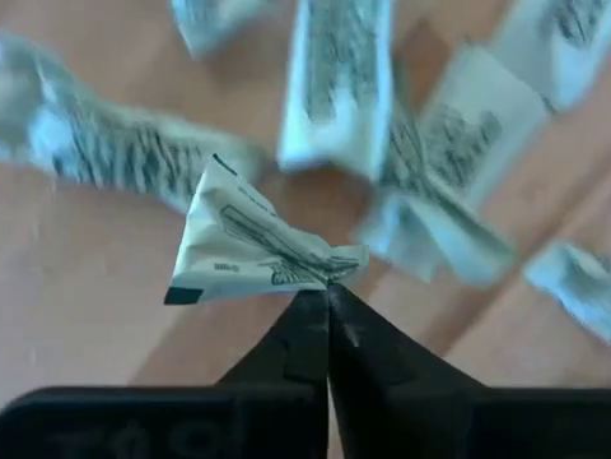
Operator: how far between the spot at pixel (26, 58) and the spot at pixel (94, 103)
I need it in mm.
Robot: Looks like 14 mm.
Operator: Is it the spot at pixel (26, 58) or the spot at pixel (434, 245) that's farther from the camera?
Robot: The spot at pixel (434, 245), it's more distant.
Operator: The spot at pixel (94, 103) or the spot at pixel (287, 399), which one's closer?
Robot: The spot at pixel (287, 399), I think.
Operator: Camera distance of the spot at pixel (54, 376)? I need it in mm.
Robot: The camera is 107 mm from the spot at pixel (54, 376).
Operator: Estimate how far from the lens the spot at pixel (438, 371) is. I need it in mm.
Robot: Depth: 63 mm.
Operator: Estimate the distance that separates the spot at pixel (54, 376) and the spot at pixel (287, 399). I need it in mm.
Robot: It's about 102 mm.
Operator: How far do you reckon the spot at pixel (434, 245) is from the spot at pixel (488, 171)? I need it in mm.
Robot: roughly 27 mm
